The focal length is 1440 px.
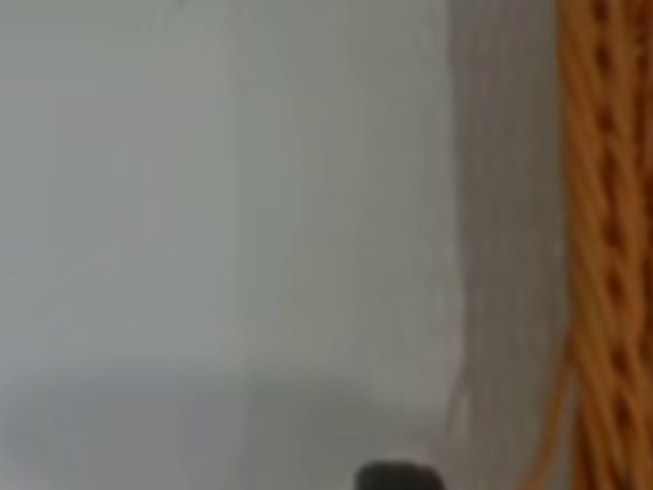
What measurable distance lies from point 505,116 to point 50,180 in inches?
5.09

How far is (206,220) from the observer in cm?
39.8

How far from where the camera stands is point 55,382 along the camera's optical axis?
38.5 centimetres

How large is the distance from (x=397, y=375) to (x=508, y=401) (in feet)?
0.100

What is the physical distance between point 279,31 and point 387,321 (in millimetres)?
90

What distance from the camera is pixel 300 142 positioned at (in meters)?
0.405

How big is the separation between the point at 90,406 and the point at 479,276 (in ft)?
0.365

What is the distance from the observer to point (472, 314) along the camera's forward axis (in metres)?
0.395

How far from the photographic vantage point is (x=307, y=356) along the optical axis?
0.390 m

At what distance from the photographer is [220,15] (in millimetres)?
413

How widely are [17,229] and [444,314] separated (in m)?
0.119

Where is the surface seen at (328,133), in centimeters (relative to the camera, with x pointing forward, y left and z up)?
(40.6, -0.1, 3.2)

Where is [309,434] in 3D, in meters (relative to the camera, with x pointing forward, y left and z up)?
(0.385, 0.004, -0.051)

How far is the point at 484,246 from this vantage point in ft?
1.312

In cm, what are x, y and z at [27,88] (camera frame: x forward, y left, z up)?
(40.5, 8.5, 4.4)

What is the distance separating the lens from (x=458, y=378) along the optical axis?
0.390m

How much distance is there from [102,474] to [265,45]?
5.08 inches

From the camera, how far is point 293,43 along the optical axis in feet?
1.352
